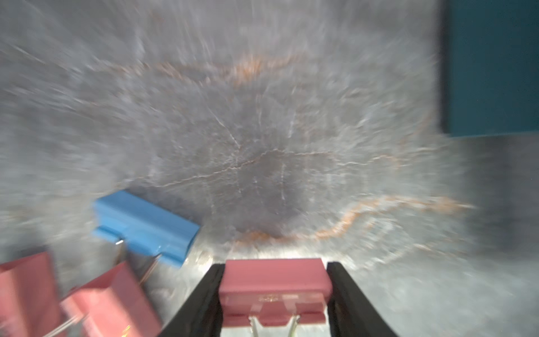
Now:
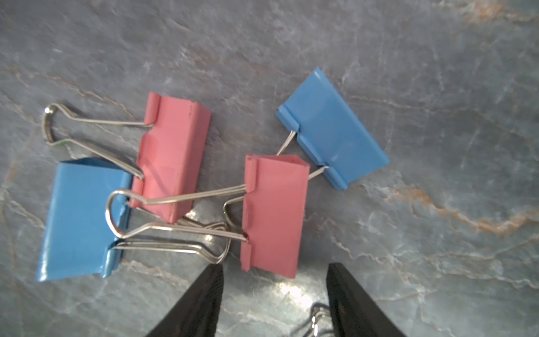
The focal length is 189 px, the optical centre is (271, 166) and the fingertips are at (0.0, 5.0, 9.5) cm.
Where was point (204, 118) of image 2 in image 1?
[38, 264]
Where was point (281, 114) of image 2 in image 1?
[97, 234]
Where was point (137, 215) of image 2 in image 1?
out of view
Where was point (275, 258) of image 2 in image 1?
out of view
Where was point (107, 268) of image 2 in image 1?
out of view
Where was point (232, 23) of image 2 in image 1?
[34, 173]
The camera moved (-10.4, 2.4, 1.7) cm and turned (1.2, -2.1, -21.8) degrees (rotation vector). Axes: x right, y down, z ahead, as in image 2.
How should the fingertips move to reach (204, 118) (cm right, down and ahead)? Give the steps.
In image 1: (38, 264)
Lens distortion: small
With the camera's turn undone = (38, 264) rotated by (-1.2, 2.1, 21.8) degrees = (34, 175)
Disparity in x = 34 - 204 = -170 px
Pixels from centre = 34 - 271 = -237 px
Depth = (focal length × move right - pixels from centre × move ahead) / disparity = (189 × (-10.4) - (-237) × 1.7) / (-170) = (-1965.6 - (-402.9)) / (-170) = -1562.7 / (-170) = 9.2 cm
Right of the camera ≈ -3.2 cm
Down from the camera ≈ -2.2 cm
From the fingertips = (right, down, depth) - fingertips = (-3.2, -2.2, 9.2) - (0.0, 5.0, 9.5) = (-3.2, -7.2, -0.3) cm
Between the fingers? no
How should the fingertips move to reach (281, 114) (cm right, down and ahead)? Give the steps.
In image 1: (97, 234)
Lens distortion: small
With the camera's turn undone = (97, 234) rotated by (-1.2, 2.1, 21.8) degrees = (96, 170)
Disparity in x = 96 - 281 = -185 px
Pixels from centre = 96 - 271 = -175 px
Depth = (focal length × move right - pixels from centre × move ahead) / disparity = (189 × (-10.4) - (-175) × 1.7) / (-185) = (-1965.6 - (-297.5)) / (-185) = -1668.1 / (-185) = 9.0 cm
Right of the camera ≈ 0.5 cm
Down from the camera ≈ -2.3 cm
From the fingertips = (right, down, depth) - fingertips = (0.5, -2.3, 9.0) - (0.0, 5.0, 9.5) = (0.5, -7.3, -0.5) cm
Between the fingers? no
